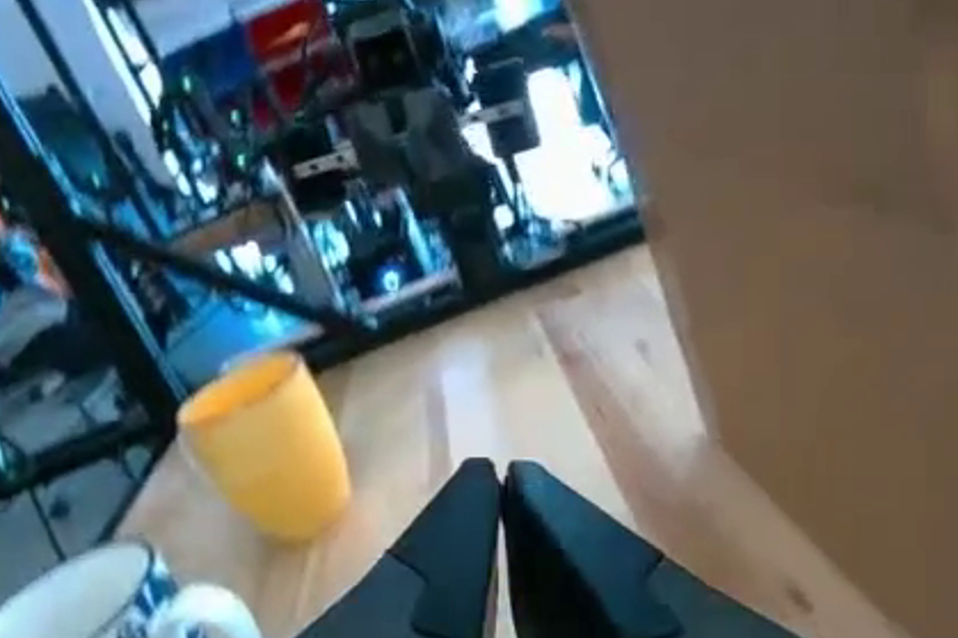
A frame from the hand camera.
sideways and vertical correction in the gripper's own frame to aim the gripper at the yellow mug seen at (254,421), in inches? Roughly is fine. 5 inches left and 5 inches down
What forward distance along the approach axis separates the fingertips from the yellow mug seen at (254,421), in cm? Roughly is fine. 31 centimeters
